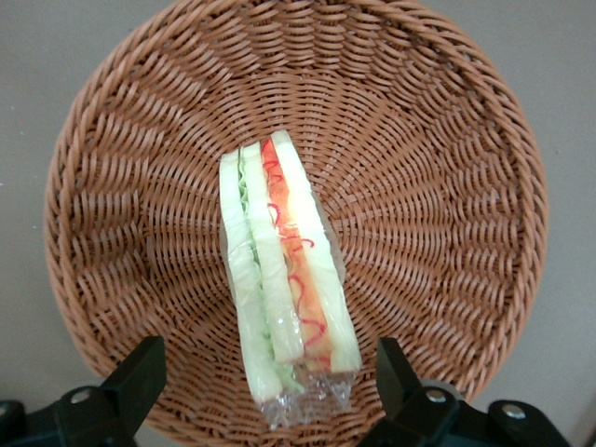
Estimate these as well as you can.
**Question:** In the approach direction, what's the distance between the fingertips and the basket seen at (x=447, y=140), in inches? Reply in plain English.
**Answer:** Along the gripper's pointing direction, the basket seen at (x=447, y=140) lies ahead of the fingertips by 3.7 in.

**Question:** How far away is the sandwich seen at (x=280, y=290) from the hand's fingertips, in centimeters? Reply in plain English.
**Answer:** The sandwich seen at (x=280, y=290) lies roughly 2.5 cm from the fingertips.

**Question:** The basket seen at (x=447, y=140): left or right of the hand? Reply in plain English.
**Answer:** To center on the basket seen at (x=447, y=140), the arm must translate right.

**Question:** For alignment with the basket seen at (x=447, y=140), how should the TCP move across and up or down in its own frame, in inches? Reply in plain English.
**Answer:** In gripper coordinates, pointing the fingers straight at the basket seen at (x=447, y=140) calls for a shift of 4.4 in to the right and 3.8 in up.

